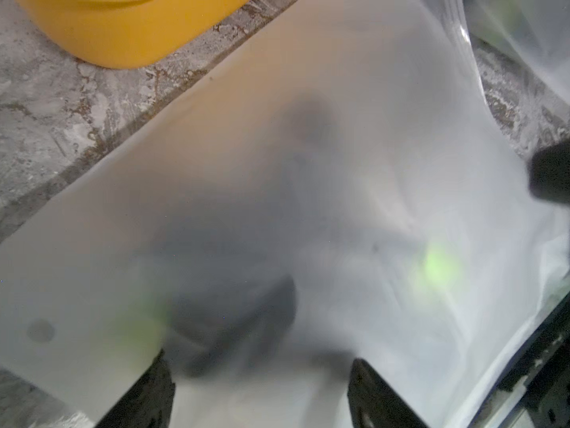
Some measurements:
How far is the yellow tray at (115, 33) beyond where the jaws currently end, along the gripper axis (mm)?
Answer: Depth-wise, along the approach, the yellow tray lies in front of the fingers by 74 mm.
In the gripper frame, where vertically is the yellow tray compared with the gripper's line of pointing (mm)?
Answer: On the wrist cam picture, the yellow tray is away from where the fingers aim, vertically, by 105 mm up.
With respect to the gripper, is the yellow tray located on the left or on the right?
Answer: Compared with the jaws, the yellow tray is off to the left.
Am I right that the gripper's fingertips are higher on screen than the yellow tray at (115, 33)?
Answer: No.
